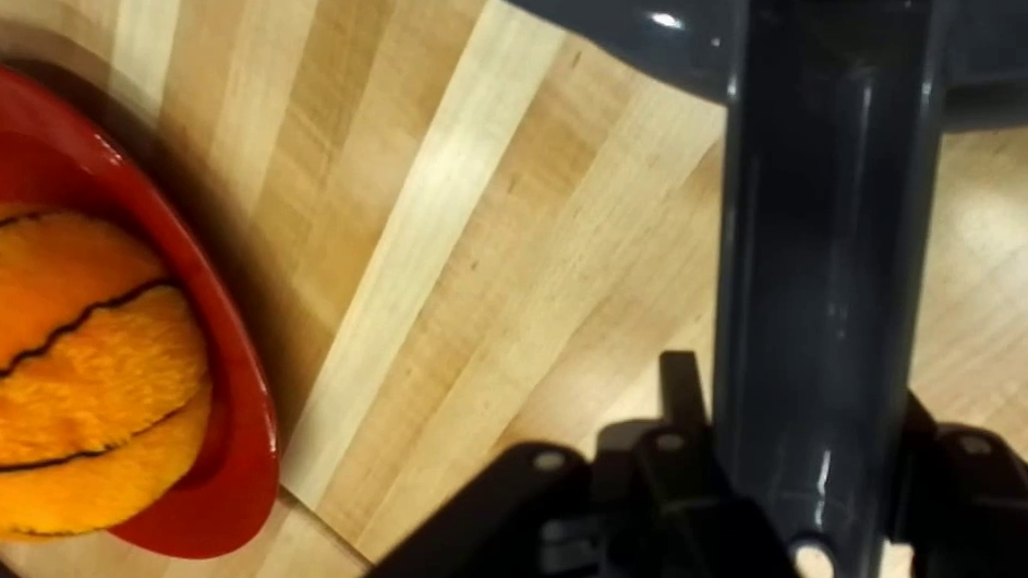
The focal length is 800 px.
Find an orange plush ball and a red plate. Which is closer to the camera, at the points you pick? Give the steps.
Orange plush ball: at (72, 371), depth ~ 28.9 cm
Red plate: at (24, 151), depth ~ 34.4 cm
Depths: 28.9 < 34.4
Closer to the camera: orange plush ball
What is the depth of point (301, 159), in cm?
29.3
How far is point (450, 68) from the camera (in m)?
0.25
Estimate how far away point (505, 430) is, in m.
0.31
